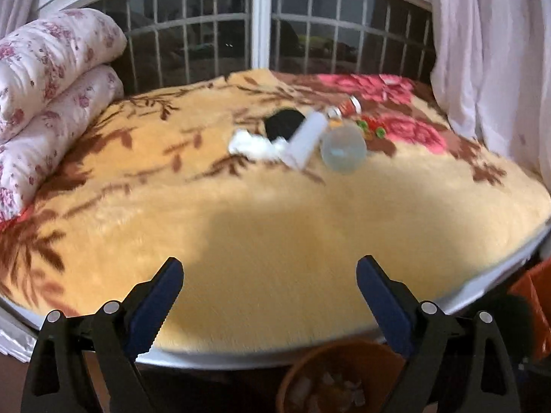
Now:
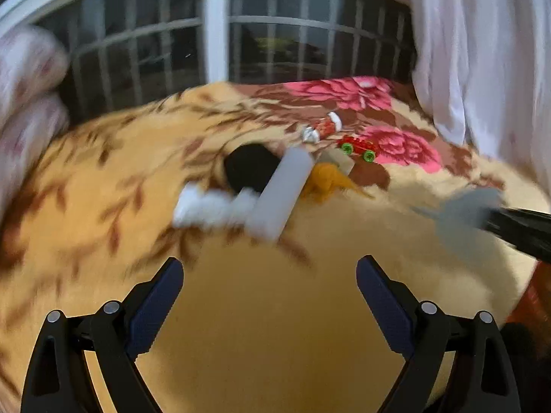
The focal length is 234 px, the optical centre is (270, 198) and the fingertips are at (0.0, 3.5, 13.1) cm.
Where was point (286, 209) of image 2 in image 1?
[310, 151]
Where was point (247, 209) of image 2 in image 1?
[281, 149]
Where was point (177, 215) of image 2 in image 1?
[231, 146]
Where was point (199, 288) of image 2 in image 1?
[245, 188]
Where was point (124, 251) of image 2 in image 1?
[185, 171]
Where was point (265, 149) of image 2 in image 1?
[297, 112]
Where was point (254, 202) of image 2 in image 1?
[286, 145]
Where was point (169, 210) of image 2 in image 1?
[223, 148]
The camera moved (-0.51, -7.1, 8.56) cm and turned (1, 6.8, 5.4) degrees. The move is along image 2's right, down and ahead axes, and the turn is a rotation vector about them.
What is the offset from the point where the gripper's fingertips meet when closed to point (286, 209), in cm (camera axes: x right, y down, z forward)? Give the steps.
In image 1: (310, 151)
Lens distortion: small
Corrected for the turn = (310, 151) rotated by (-1, -6.8, -5.4) degrees = (277, 154)
Parallax in y = 154 − 209 = -55 px
Pixels from centre = 154 − 198 = -44 px
Depth = (focal length × move down − pixels from centre × move ahead) ÷ parallax = (234 × (-7.1) − (-44) × 8.56) ÷ (-55) = (-1661.4 − (-376.64)) ÷ (-55) = -1284.76 ÷ (-55) = 23.4 cm
Right of the camera = (x − centre x) × depth ÷ focal length = (286 − 270) × 23.4 ÷ 234 = 1.6 cm
Down from the camera = (y − centre y) × depth ÷ focal length = (209 − 198) × 23.4 ÷ 234 = 1.1 cm
From the fingertips = (right, down, depth) − fingertips = (1.6, 1.1, 23.4) − (0.0, 3.5, 13.1) = (1.6, -2.4, 10.3) cm
If I closed now, would that point be between the fingertips? no
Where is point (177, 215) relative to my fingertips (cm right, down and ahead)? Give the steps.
In image 1: (231, 146)
Lens distortion: small
Corrected for the turn = (231, 146) rotated by (-1, -6.8, -5.4) degrees = (197, 154)
Parallax in y = 154 − 215 = -61 px
Pixels from centre = 154 − 198 = -44 px
Depth = (focal length × move down − pixels from centre × move ahead) ÷ parallax = (234 × (-7.1) − (-44) × 8.56) ÷ (-61) = (-1661.4 − (-376.64)) ÷ (-61) = -1284.76 ÷ (-61) = 21.1 cm
Right of the camera ≈ -8.9 cm
Down from the camera ≈ 1.6 cm
From the fingertips = (right, down, depth) − fingertips = (-8.9, 1.6, 21.1) − (0.0, 3.5, 13.1) = (-8.9, -1.9, 8.0) cm
If I closed now, would that point be between the fingertips? no
